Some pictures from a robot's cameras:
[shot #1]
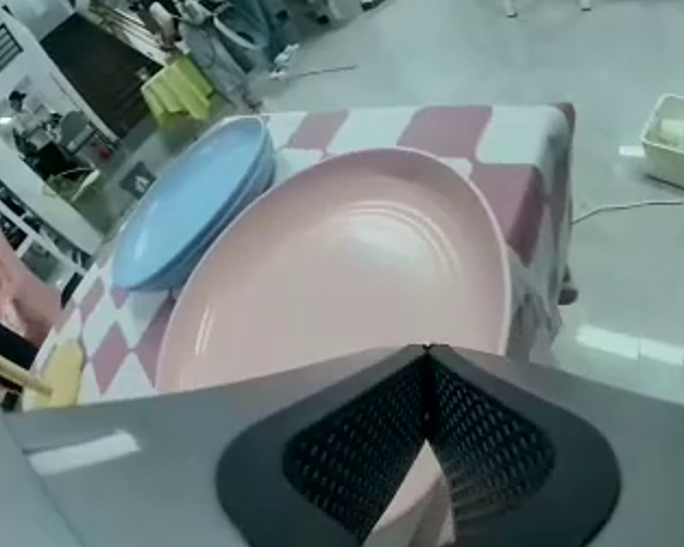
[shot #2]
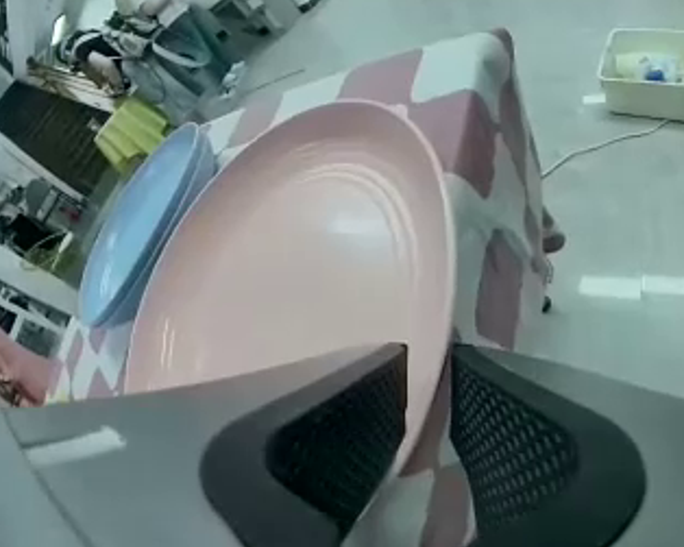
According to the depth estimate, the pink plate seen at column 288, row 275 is 0.188 m from the camera.
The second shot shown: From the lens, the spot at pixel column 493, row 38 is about 0.183 m away.
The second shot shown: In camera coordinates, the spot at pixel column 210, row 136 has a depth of 0.441 m.
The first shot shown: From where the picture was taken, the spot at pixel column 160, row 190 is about 0.465 m away.
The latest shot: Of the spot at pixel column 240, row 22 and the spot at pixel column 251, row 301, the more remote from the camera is the spot at pixel column 240, row 22.
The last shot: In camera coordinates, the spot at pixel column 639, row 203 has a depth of 0.584 m.
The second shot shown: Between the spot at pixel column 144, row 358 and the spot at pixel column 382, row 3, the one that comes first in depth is the spot at pixel column 144, row 358.
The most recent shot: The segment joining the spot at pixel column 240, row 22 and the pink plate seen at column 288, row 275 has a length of 4.382 m.
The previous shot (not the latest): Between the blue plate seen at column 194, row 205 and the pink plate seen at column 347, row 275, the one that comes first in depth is the pink plate.
